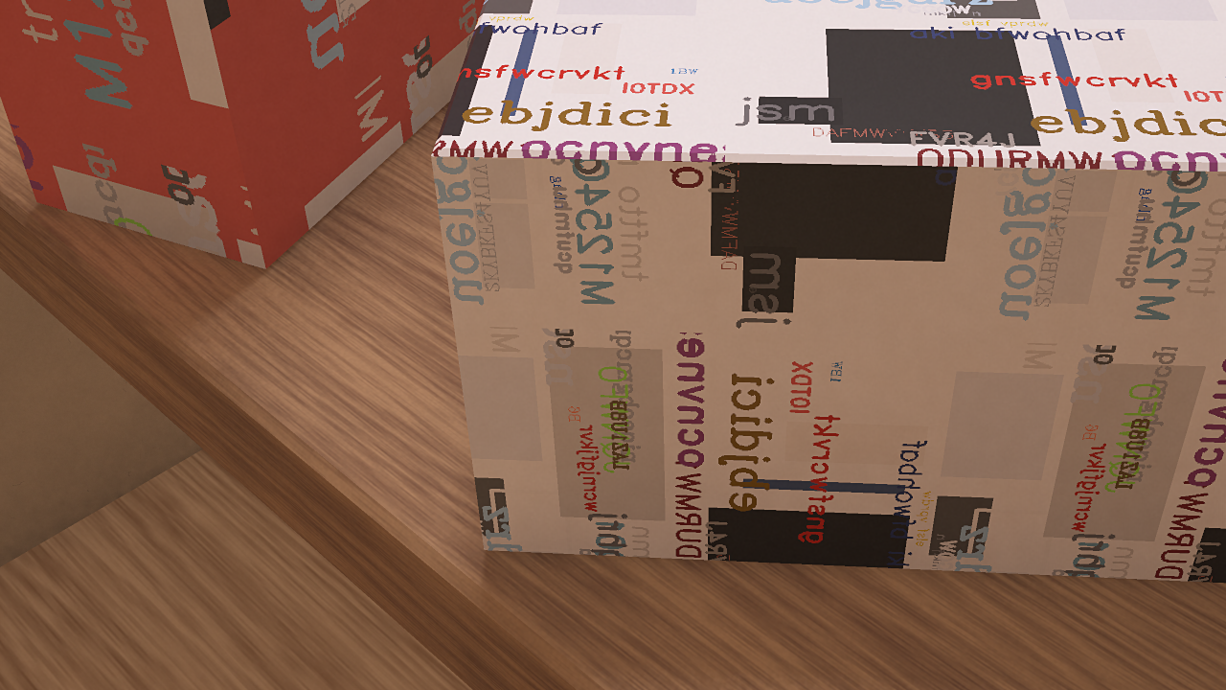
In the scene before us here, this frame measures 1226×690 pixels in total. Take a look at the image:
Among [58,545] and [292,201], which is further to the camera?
[58,545]

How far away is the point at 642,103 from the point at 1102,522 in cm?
9.5

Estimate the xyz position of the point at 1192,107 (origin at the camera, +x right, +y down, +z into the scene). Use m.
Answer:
(0.076, -0.031, 0.190)

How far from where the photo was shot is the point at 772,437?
21.5 centimetres

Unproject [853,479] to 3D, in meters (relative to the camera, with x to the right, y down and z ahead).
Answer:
(0.036, 0.020, 0.219)

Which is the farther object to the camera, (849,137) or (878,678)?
(878,678)

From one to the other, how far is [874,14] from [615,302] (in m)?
0.058

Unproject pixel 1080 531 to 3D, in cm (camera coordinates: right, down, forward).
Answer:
(7.1, 2.8, 22.1)

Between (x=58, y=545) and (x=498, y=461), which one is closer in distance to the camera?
(x=498, y=461)

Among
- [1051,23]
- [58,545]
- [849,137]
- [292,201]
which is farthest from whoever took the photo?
[58,545]

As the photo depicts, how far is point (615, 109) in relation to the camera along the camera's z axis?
0.194 metres

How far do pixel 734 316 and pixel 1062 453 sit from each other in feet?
0.176

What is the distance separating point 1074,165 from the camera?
181mm

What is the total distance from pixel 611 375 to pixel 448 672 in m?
0.861

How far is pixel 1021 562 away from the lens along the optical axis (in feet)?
0.744

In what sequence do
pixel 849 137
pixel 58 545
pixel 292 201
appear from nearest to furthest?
pixel 849 137 < pixel 292 201 < pixel 58 545

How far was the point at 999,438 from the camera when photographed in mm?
211

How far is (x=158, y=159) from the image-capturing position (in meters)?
0.292

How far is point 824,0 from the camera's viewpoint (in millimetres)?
217

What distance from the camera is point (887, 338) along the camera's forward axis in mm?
201

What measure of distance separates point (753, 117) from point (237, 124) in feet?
0.410

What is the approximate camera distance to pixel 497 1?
220 mm
